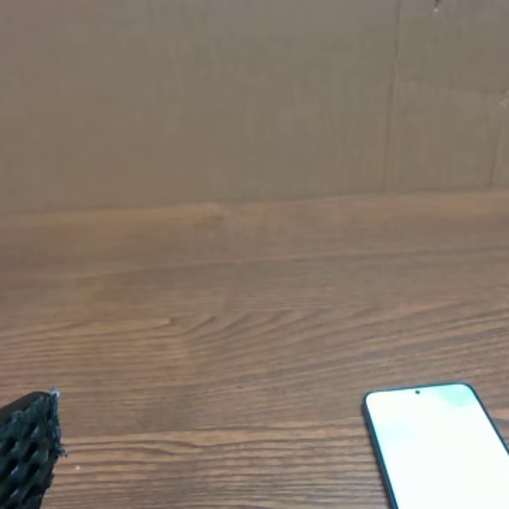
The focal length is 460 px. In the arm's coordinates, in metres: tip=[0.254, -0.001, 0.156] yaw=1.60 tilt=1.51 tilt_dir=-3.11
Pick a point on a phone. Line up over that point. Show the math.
Phone: at (444, 458)
Where the gripper would land: below the image
Gap right in the image ≈ 0.091 m
Gap up in the image ≈ 0.106 m
Image right, in the arm's axes = (cos(yaw), sin(yaw)) = (cos(1.60), sin(1.60)) = (-0.029, 1.000)
Image up, in the arm's axes = (-sin(yaw), cos(yaw)) = (-1.000, -0.029)
Move = gap right * image right + gap up * image up = 0.091 * (-0.029, 1.000) + 0.106 * (-1.000, -0.029) = (-0.109, 0.088) m
Target = tip + move = (0.254, -0.001) + (-0.109, 0.088) = (0.145, 0.087) m
Distance to move = sqrt((-0.109)^2 + 0.088^2) = 0.140 m
Lined up already (within 0.02 m)? 0.140 >= 0.02, so no
